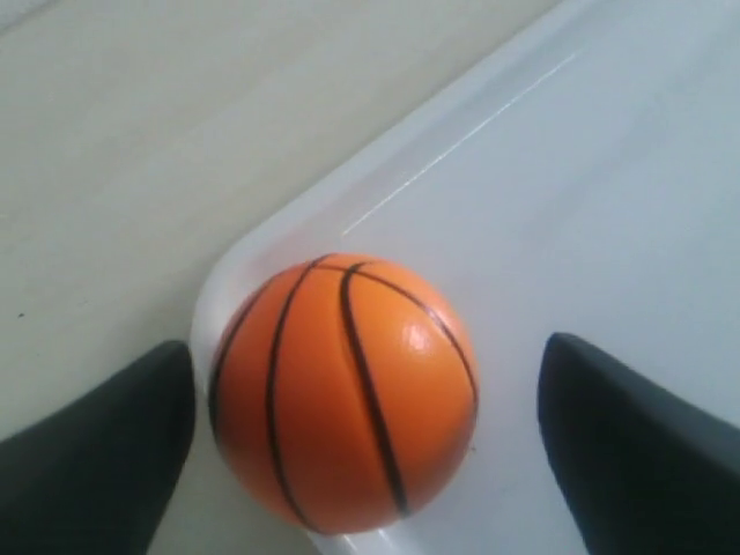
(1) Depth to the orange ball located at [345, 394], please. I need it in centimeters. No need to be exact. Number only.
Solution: 10
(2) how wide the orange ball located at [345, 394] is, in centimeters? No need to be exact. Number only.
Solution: 5
